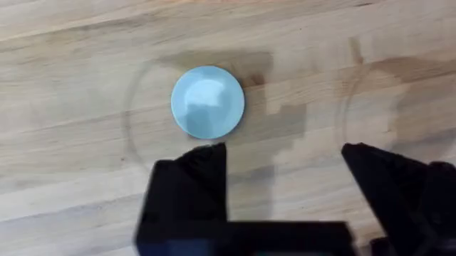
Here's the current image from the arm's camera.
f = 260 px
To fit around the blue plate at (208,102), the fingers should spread 11.8 cm.
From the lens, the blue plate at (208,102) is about 41.3 cm away.
